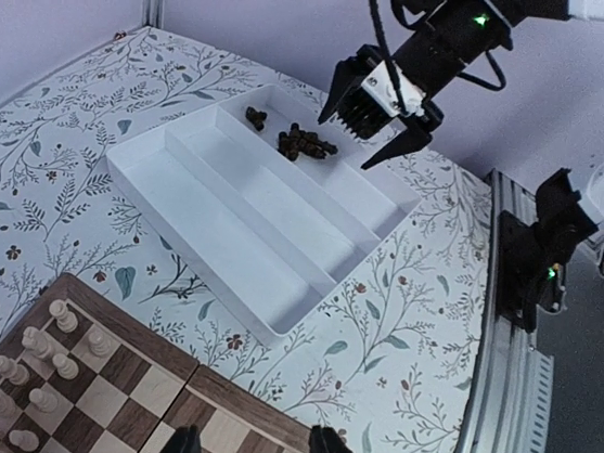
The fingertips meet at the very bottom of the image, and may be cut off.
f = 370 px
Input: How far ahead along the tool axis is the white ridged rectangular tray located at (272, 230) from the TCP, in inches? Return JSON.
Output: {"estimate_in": 11}
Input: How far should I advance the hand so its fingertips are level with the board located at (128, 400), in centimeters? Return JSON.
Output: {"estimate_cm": 11}
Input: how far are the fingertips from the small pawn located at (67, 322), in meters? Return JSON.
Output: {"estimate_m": 0.22}
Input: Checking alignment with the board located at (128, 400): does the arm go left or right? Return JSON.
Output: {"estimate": "left"}
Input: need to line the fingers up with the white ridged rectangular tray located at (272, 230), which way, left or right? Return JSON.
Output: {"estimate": "right"}
